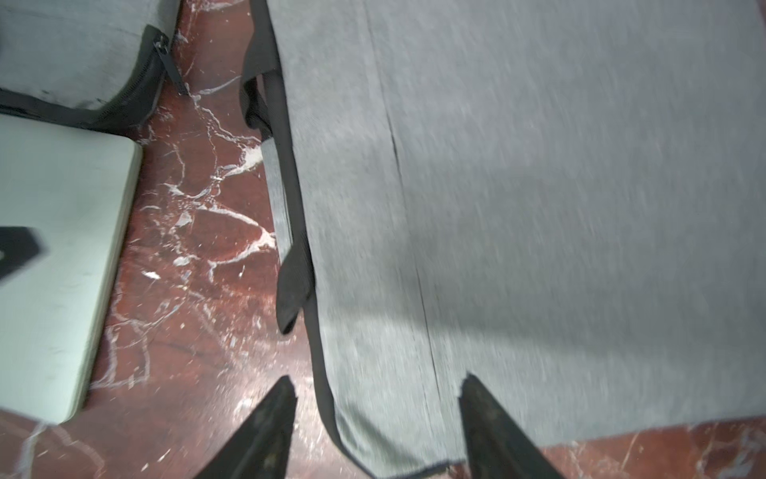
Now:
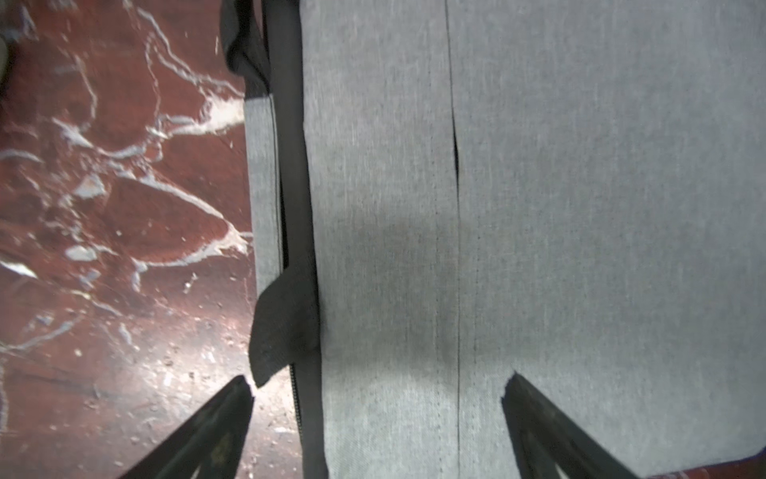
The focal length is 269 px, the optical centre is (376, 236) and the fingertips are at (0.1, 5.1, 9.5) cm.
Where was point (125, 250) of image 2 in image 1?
[204, 256]
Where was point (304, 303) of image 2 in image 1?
[301, 266]
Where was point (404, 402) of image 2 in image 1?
[385, 338]
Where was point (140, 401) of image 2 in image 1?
[218, 358]
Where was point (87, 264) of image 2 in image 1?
[184, 267]
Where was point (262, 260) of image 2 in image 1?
[282, 247]
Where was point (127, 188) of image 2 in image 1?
[203, 216]
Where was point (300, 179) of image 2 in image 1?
[294, 184]
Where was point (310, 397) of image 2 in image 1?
[313, 333]
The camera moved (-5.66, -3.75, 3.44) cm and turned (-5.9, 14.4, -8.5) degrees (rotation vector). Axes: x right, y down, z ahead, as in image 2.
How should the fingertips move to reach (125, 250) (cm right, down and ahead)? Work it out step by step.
In image 1: (204, 256)
Lens distortion: small
Corrected for the turn = (204, 256) rotated by (5.9, -14.4, 8.5) degrees = (88, 192)
Parallax in y = 192 - 250 = -58 px
Pixels from centre = 192 - 236 = -44 px
Depth = (focal length * move down - pixels from centre * move ahead) / parallax = (269 * (-3.75) - (-44) * 3.44) / (-58) = (-1008.75 - (-151.36)) / (-58) = -857.39 / (-58) = 14.8 cm
Right of the camera = (x - centre x) * depth / focal length = (125 - 376) * 14.8 / 269 = -13.8 cm
Down from the camera = (y - centre y) * depth / focal length = (250 - 236) * 14.8 / 269 = 0.8 cm
Offset = (right, down, depth) - fingertips = (-13.8, 0.8, 14.8) - (0.1, 5.1, 9.5) = (-13.9, -4.3, 5.3) cm
Would closing now pinch that exact spot? no
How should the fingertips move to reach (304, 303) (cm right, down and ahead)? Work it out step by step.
In image 1: (301, 266)
Lens distortion: small
Corrected for the turn = (301, 266) rotated by (5.9, -14.4, 8.5) degrees = (220, 222)
Parallax in x = 220 - 304 = -84 px
Pixels from centre = 220 - 376 = -156 px
Depth = (focal length * move right - pixels from centre * move ahead) / parallax = (269 * (-5.66) - (-156) * 3.44) / (-84) = (-1522.54 - (-536.64)) / (-84) = -985.9 / (-84) = 11.7 cm
Right of the camera: about -3.2 cm
Down from the camera: about 2.7 cm
Offset = (right, down, depth) - fingertips = (-3.2, 2.7, 11.7) - (0.1, 5.1, 9.5) = (-3.3, -2.4, 2.2) cm
Would closing now pinch that exact spot? no
